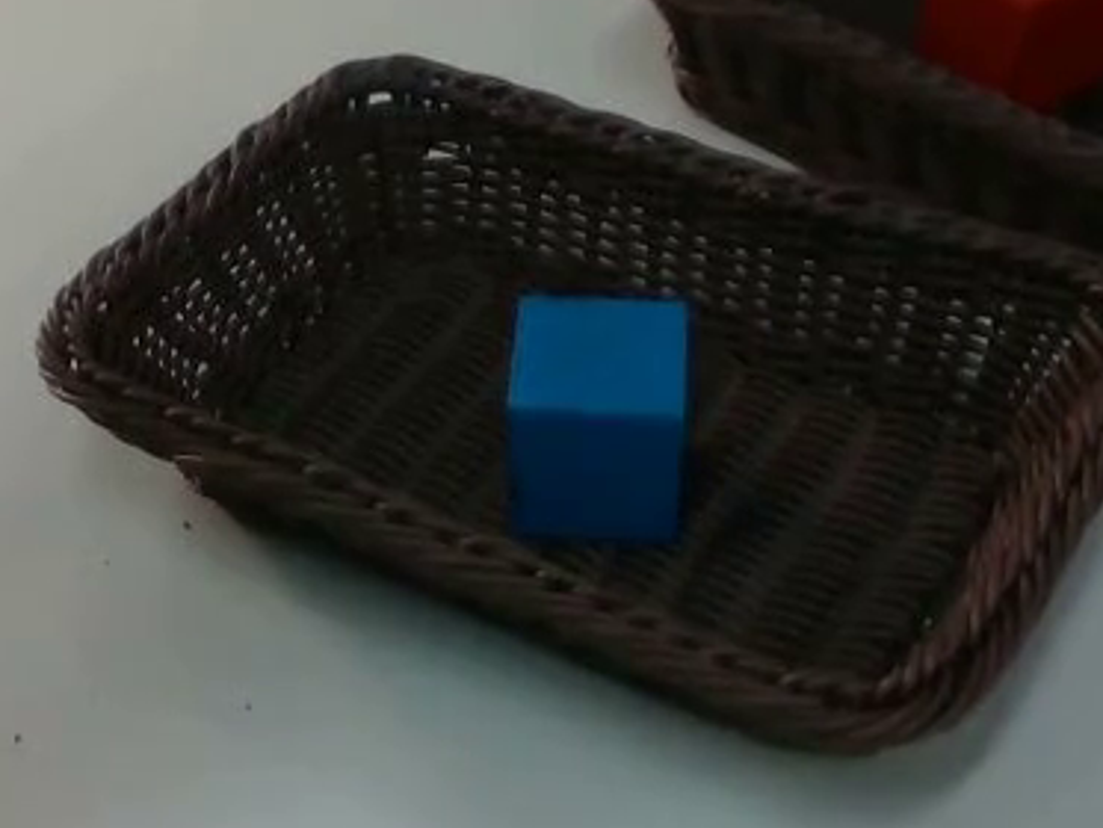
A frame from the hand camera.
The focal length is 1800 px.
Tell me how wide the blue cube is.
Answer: It measures about 1.9 inches.
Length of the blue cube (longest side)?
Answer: It comes to about 2.7 inches.
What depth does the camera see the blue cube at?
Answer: Its depth is about 19.7 inches.
